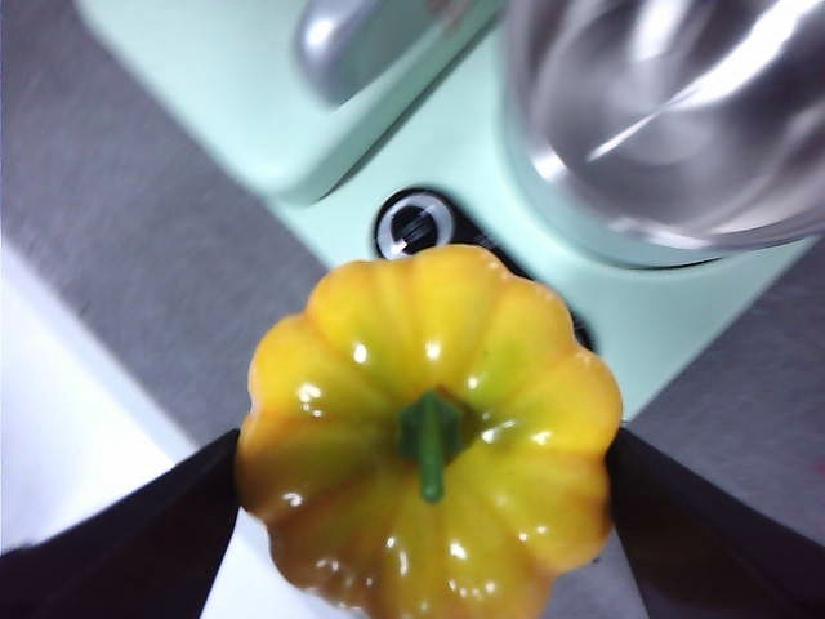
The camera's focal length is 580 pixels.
- viewer distance to the green stem at [432, 442]: 10 cm
- EE vertical move in image to aim at the green stem at [432, 442]: up
